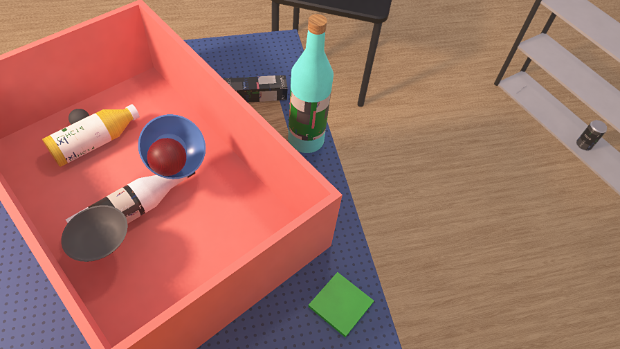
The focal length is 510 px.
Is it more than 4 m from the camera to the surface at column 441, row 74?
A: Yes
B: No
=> B
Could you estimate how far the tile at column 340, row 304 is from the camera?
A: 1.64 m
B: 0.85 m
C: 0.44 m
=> B
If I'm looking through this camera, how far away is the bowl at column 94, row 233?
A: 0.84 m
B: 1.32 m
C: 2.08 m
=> A
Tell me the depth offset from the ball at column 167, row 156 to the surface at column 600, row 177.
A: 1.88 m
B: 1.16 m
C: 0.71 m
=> B
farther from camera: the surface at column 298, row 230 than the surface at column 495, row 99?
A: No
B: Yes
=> A
